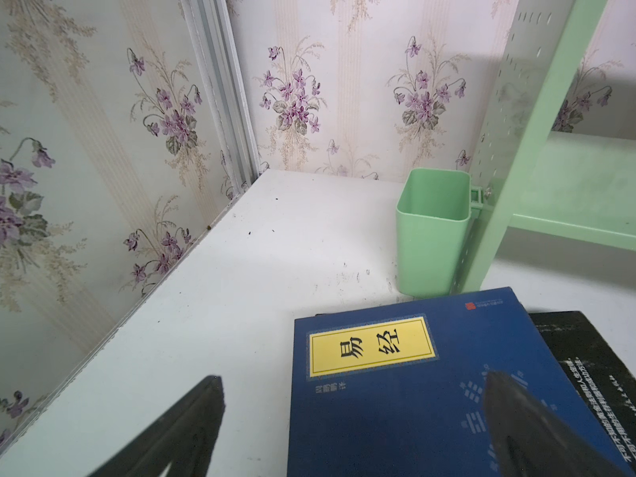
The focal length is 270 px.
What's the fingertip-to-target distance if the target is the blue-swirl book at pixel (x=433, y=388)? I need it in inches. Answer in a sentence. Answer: The blue-swirl book at pixel (x=433, y=388) lies roughly 4.5 inches from the fingertips.
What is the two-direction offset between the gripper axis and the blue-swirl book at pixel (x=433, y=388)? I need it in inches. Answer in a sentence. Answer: Move the gripper 2.1 inches to the right and 3.3 inches down.
